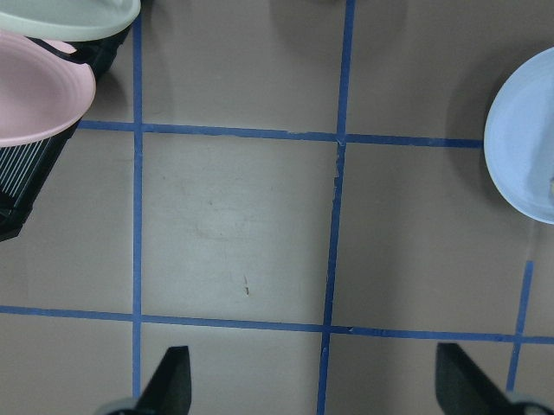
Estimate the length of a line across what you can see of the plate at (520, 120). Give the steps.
Physical size ≈ 15.7 cm
Edge pixels: (518, 68), (518, 210)
Size in pixels = 210 - 68 = 142 px
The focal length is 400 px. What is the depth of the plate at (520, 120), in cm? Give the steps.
Depth = focal length · physical size / size in pixels = 400 · 15.7 / 142 = 44.2 cm
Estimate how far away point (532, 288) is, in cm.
49.7
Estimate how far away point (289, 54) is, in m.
0.459
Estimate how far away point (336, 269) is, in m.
0.498
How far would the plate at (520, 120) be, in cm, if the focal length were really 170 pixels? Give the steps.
Depth = focal length · physical size / size in pixels = 170 · 15.7 / 142 = 18.8 cm
